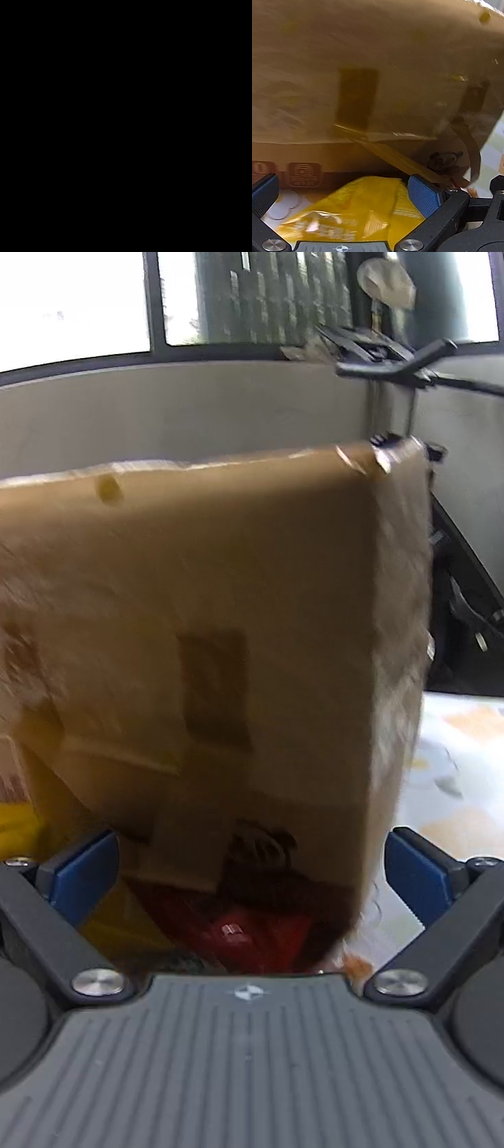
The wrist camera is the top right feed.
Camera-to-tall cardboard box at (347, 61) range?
0.148 m
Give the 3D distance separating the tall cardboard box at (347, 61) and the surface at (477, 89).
0.117 m
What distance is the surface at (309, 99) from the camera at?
0.161 m
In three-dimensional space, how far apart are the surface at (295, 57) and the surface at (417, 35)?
0.080 m
